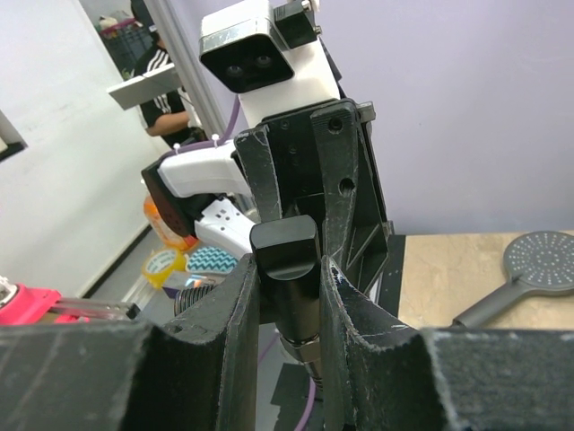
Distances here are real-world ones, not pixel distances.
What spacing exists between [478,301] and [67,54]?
259.1 centimetres

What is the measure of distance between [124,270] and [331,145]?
245.2 cm

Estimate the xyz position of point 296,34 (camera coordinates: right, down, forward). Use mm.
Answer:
(1, -97, 183)

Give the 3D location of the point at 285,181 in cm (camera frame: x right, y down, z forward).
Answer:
(-0.5, -2.4, 21.3)

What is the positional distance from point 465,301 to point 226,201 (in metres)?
0.41

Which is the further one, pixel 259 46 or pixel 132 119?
pixel 132 119

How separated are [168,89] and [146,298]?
2.051 ft

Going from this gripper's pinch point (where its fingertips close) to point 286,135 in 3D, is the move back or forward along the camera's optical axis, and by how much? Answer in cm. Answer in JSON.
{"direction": "forward", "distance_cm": 5.6}

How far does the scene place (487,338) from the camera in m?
0.03

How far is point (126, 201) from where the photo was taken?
2.48 meters

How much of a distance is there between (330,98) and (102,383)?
7.71 inches

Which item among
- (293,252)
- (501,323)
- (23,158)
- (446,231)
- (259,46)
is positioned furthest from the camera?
(23,158)

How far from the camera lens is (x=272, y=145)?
0.20 m

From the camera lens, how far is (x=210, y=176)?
1.361 feet

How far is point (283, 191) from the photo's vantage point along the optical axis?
207 millimetres

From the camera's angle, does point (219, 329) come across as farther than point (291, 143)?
No

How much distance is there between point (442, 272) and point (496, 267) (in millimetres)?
86

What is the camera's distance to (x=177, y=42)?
2.017 feet

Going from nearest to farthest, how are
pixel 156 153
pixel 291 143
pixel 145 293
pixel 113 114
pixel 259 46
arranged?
pixel 259 46
pixel 291 143
pixel 145 293
pixel 113 114
pixel 156 153

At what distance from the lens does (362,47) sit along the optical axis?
0.56m

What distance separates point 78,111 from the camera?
2186mm

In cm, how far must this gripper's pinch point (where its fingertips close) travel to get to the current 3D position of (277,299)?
2.0

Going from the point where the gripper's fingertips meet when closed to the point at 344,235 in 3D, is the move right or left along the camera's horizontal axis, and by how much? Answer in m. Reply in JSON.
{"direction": "right", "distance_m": 0.027}

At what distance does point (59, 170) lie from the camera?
2071 millimetres

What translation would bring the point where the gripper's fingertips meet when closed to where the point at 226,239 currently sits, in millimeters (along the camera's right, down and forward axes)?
(-96, 9, 362)

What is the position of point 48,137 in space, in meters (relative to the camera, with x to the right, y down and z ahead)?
(-1.426, -0.483, 2.026)

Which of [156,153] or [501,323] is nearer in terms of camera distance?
[501,323]
